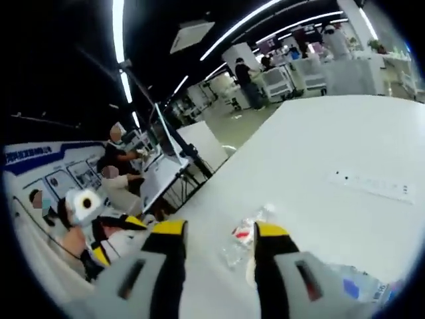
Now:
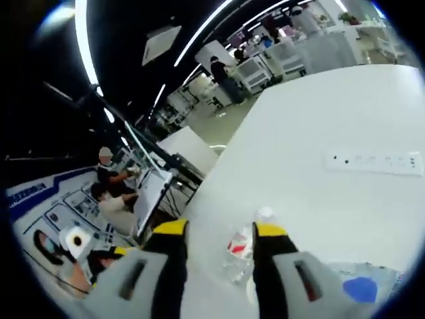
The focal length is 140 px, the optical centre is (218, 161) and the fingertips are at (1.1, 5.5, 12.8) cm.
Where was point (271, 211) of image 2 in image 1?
[273, 207]
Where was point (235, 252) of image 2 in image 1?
[239, 237]
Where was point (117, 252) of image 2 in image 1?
[129, 220]
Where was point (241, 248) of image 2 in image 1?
[245, 234]
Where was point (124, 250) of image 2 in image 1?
[136, 220]
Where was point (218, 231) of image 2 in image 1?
[222, 220]
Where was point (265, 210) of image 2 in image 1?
[268, 206]
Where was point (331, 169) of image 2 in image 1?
[334, 185]
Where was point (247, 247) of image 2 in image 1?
[250, 234]
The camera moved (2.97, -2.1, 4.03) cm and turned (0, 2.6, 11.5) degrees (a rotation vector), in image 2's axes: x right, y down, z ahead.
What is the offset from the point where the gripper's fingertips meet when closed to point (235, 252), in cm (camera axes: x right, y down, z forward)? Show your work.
Match in image 1: (239, 237)
Lens distortion: too large to triangulate
Depth by eye ≈ 22.1 cm
Right of the camera ≈ 3.2 cm
Down from the camera ≈ 17.4 cm
From the fingertips = (right, down, depth) − fingertips = (3.2, 17.4, 22.1) − (1.1, 5.5, 12.8) = (2.1, 11.9, 9.3) cm
Between the fingers? no
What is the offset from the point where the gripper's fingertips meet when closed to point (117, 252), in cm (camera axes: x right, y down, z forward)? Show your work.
Match in image 1: (129, 220)
Lens distortion: too large to triangulate
Depth by eye ≈ 17.0 cm
Right of the camera ≈ -19.4 cm
Down from the camera ≈ 17.5 cm
From the fingertips = (right, down, depth) − fingertips = (-19.4, 17.5, 17.0) − (1.1, 5.5, 12.8) = (-20.5, 12.0, 4.2) cm
Between the fingers? no
